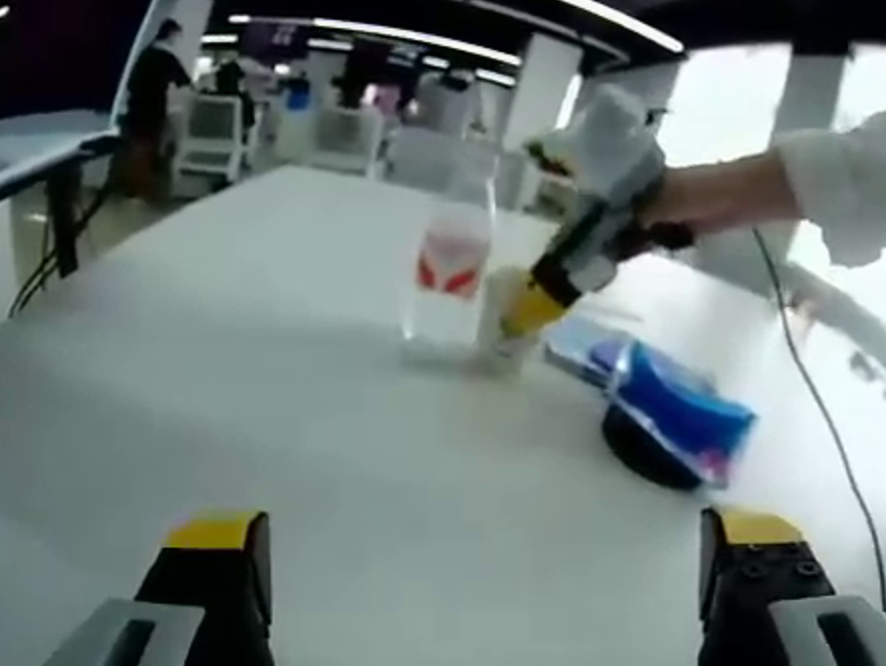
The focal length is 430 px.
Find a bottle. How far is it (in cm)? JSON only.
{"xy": [441, 311], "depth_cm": 34.3}
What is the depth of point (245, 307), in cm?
35.1
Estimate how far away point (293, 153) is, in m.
3.682
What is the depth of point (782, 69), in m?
2.164
